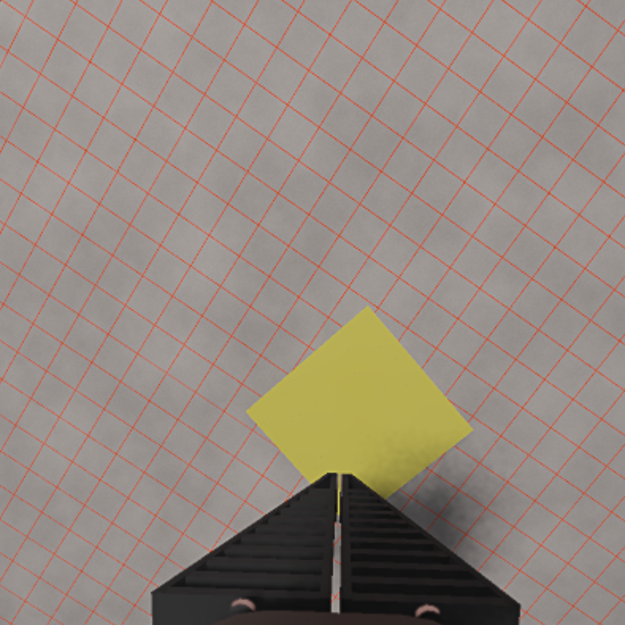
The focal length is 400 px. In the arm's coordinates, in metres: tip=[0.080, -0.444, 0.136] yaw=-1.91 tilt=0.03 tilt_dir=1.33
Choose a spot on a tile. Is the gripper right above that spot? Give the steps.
Tile: pixel (360, 411)
Where the gripper would land: (346, 422)
Error right in the picture: about 0.009 m
Error up in the picture: about 0.008 m
Picture right, in the arm's axes = (cos(yaw), sin(yaw)) = (cos(-1.91), sin(-1.91)) = (-0.333, -0.943)
Picture up, in the arm's axes = (-sin(yaw), cos(yaw)) = (0.943, -0.333)
Move = error right * picture right + error up * picture up = 0.009 * (-0.333, -0.943) + 0.008 * (0.943, -0.333) = (0.005, -0.011) m
Goal = tip + move = (0.080, -0.444) + (0.005, -0.011) = (0.085, -0.455) m
Distance to move = sqrt(0.005^2 + (-0.011)^2) = 0.012 m
Lined up (within 0.02 m)? 0.012 < 0.02, so yes
